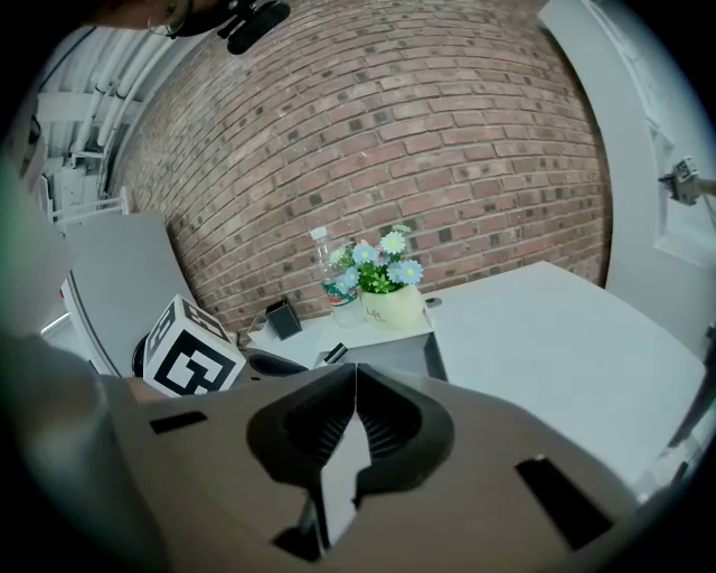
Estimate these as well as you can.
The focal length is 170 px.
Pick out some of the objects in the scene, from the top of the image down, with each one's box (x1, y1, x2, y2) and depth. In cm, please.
- clear plastic bottle: [311, 227, 365, 328]; 36.0 cm
- yellow flower pot: [361, 285, 424, 330]; 30.2 cm
- small black box: [265, 298, 302, 340]; 55.0 cm

